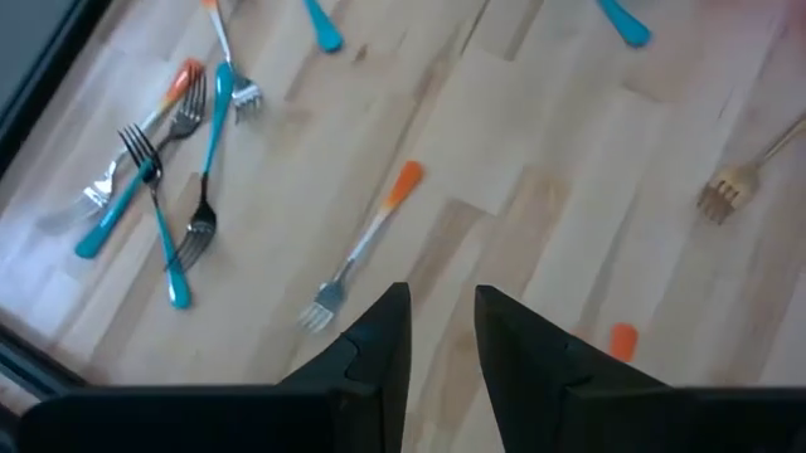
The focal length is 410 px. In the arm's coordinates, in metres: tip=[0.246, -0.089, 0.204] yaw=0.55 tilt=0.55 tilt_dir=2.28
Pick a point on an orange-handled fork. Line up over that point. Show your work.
Orange-handled fork: pixel (317, 315)
Where the gripper would land: (447, 306)
Offset right in the image ~ -0.105 m
Offset up in the image ~ -0.006 m
Image right, in the arm's axes = (cos(yaw), sin(yaw)) = (cos(0.55), sin(0.55)) = (0.853, 0.523)
Image up, in the arm's axes = (-sin(yaw), cos(yaw)) = (-0.523, 0.853)
Move = offset right * image right + offset up * image up = -0.105 * (0.853, 0.523) + (-0.006) * (-0.523, 0.853) = (-0.086, -0.060) m
Target = tip + move = (0.246, -0.089) + (-0.086, -0.060) = (0.160, -0.149) m
Length of the move = sqrt((-0.086)**2 + (-0.060)**2) = 0.105 m
Lined up before moving (within 0.02 m)? 0.105 >= 0.02, so no
